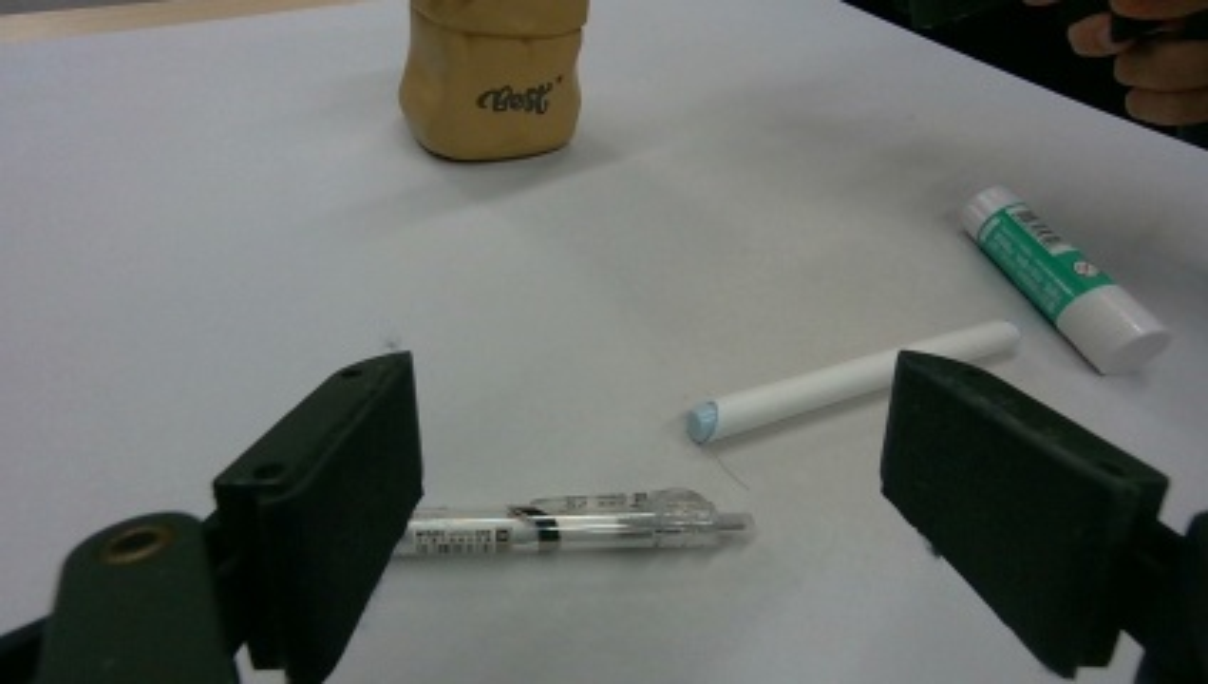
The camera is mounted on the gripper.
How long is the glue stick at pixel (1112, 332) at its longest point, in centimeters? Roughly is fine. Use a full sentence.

In real life, the glue stick at pixel (1112, 332) is about 10cm long.

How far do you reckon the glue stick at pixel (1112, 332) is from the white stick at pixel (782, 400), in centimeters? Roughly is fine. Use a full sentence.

distance from the glue stick at pixel (1112, 332) to the white stick at pixel (782, 400) is roughly 14cm

